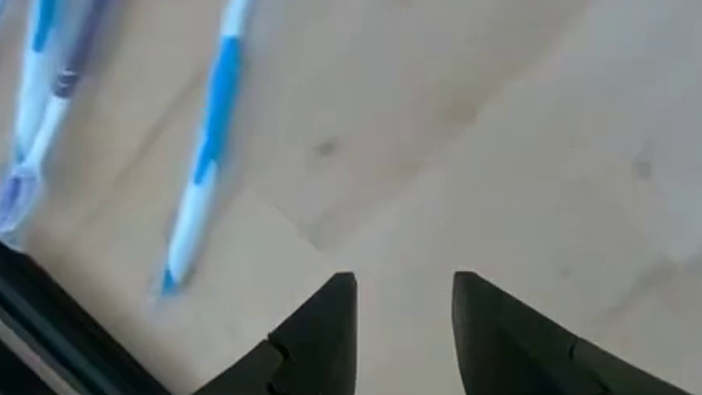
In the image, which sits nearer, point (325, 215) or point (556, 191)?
point (556, 191)

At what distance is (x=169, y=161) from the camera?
227 millimetres

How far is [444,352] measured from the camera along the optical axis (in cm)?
22.3

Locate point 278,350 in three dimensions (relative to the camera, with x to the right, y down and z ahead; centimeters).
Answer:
(-1.0, 2.1, 7.1)

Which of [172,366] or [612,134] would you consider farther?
[172,366]

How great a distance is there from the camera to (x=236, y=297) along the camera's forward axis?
0.781 feet

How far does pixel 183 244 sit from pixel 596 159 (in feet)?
0.573

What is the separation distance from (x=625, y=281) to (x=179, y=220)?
0.187 m

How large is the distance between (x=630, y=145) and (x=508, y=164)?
0.140 feet

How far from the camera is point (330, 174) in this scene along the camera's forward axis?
21.3cm

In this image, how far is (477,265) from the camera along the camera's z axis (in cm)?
21.0

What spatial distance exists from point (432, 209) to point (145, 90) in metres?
0.130

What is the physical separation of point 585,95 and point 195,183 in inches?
6.22

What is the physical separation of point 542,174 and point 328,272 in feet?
0.315

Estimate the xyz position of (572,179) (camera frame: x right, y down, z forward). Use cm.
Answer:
(8.2, -0.7, 19.2)

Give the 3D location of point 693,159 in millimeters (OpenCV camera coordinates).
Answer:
(121, -13, 181)

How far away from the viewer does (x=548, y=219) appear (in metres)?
0.198

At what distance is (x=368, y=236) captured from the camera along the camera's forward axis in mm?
216

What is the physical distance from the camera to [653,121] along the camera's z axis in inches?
7.13

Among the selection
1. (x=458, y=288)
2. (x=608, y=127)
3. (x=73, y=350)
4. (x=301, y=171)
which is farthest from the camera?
(x=73, y=350)

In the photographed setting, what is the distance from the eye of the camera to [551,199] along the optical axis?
196 mm

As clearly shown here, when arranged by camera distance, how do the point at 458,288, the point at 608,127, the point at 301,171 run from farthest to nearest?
the point at 301,171, the point at 608,127, the point at 458,288

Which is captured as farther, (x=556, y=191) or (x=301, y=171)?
(x=301, y=171)
